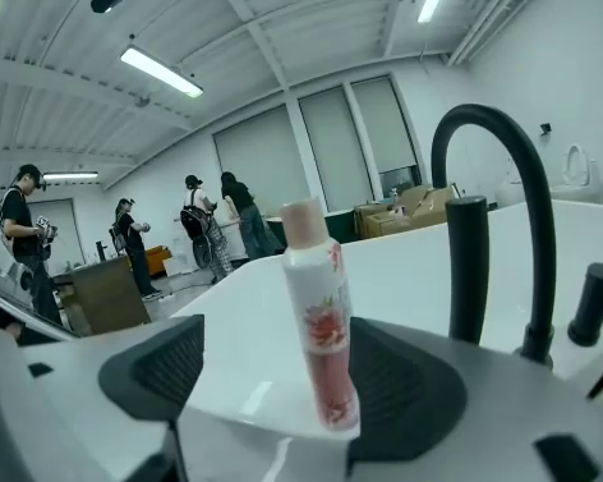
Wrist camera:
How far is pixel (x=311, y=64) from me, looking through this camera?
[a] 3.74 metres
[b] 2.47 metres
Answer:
[b] 2.47 metres
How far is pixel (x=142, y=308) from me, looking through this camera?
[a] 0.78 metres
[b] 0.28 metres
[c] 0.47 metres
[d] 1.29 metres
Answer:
[d] 1.29 metres
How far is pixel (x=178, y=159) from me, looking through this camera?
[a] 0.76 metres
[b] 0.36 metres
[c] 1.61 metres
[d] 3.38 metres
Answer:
[d] 3.38 metres
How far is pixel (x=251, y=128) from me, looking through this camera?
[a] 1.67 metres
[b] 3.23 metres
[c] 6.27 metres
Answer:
[b] 3.23 metres
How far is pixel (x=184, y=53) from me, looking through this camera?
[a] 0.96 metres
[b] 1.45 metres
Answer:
[b] 1.45 metres
